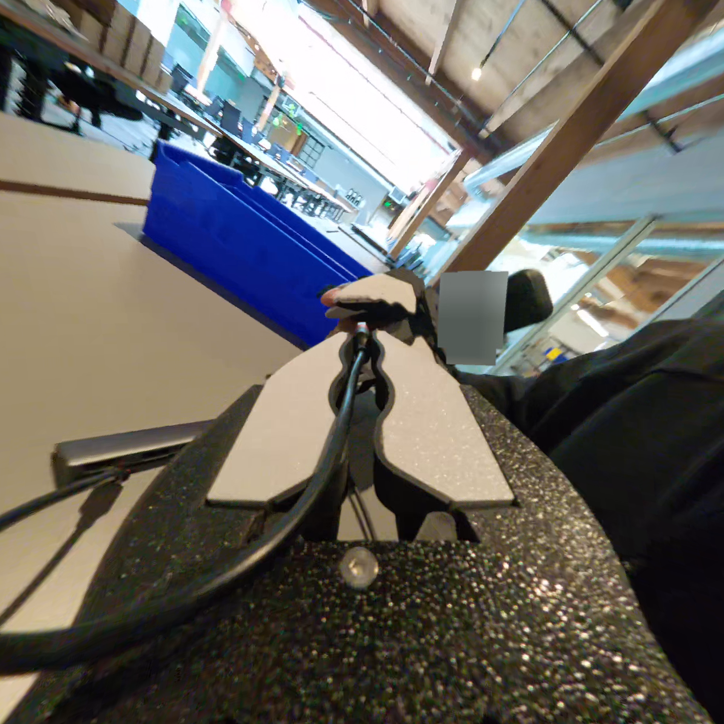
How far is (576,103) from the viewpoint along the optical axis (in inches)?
58.14

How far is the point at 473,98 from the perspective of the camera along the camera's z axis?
4.921 m

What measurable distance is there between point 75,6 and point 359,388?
8.841 feet

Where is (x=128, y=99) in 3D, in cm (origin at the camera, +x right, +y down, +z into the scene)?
(-135.6, -152.7, 176.6)

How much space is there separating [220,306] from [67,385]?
7.40 inches

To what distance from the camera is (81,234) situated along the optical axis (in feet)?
0.938

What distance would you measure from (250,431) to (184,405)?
0.530ft

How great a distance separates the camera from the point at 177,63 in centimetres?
447.8

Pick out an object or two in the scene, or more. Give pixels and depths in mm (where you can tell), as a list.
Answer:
- blue bin (250, 243): 351 mm
- black USB cable (344, 411)
- grey table (98, 333): 212 mm
- grey hub (129, 446): 162 mm

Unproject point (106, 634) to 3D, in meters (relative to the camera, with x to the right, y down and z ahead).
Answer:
(-0.037, 0.039, 0.043)

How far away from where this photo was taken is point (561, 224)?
433.2cm

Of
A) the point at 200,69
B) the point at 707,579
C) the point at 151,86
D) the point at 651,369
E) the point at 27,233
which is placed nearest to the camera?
the point at 707,579

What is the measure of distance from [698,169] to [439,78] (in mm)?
4229

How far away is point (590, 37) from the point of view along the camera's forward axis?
2.584 m

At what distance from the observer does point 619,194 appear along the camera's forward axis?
121.17 inches

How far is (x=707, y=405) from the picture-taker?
26.7 centimetres

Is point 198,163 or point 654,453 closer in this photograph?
point 654,453

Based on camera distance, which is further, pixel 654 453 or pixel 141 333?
pixel 654 453
